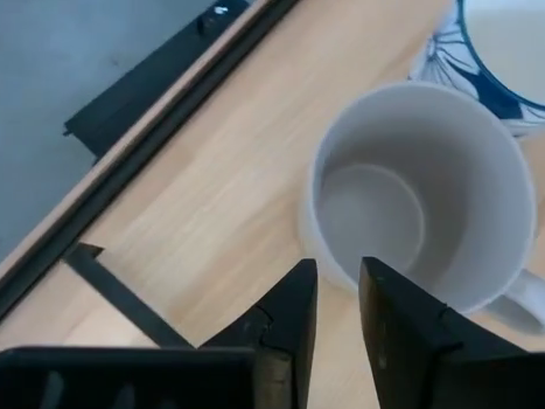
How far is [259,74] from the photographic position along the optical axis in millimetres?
415

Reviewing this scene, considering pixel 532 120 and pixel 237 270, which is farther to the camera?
pixel 237 270

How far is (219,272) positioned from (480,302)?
0.14m

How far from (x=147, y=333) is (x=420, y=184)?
0.17m

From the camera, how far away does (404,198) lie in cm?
23.8

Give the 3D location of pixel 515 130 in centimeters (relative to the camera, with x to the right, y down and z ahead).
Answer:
(11.6, -3.5, 17.0)

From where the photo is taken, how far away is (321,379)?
0.732 feet

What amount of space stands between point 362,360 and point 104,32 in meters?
1.39

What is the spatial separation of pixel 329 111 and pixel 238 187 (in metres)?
0.08

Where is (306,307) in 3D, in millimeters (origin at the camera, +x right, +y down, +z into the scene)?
(7, 20, 71)

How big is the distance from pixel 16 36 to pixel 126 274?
1395mm

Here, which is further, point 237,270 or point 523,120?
point 237,270

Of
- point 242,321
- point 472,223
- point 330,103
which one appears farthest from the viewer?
point 330,103

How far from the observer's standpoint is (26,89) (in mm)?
1238

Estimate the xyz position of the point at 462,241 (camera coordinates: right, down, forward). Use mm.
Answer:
(101, 20, 192)

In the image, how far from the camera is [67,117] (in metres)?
1.22

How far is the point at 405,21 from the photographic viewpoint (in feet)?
0.90

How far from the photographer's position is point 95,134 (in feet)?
2.40

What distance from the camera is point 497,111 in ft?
0.54

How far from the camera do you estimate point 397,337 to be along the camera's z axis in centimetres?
7.1

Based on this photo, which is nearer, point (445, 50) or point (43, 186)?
point (445, 50)

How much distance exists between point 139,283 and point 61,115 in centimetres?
119.2

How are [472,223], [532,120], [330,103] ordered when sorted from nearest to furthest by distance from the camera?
[532,120] < [472,223] < [330,103]
